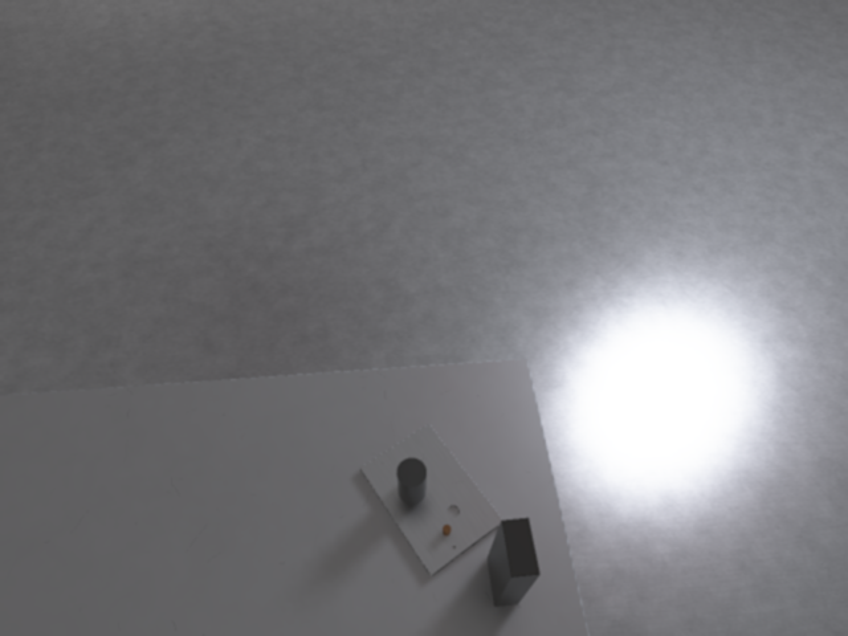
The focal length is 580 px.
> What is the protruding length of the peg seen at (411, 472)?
approx. 6.7 cm
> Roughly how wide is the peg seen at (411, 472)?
approx. 3.8 cm
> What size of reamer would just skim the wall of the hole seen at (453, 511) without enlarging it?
approx. 1.6 cm
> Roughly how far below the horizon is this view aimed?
approx. 54 degrees
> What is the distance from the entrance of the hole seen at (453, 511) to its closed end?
approx. 0.4 cm
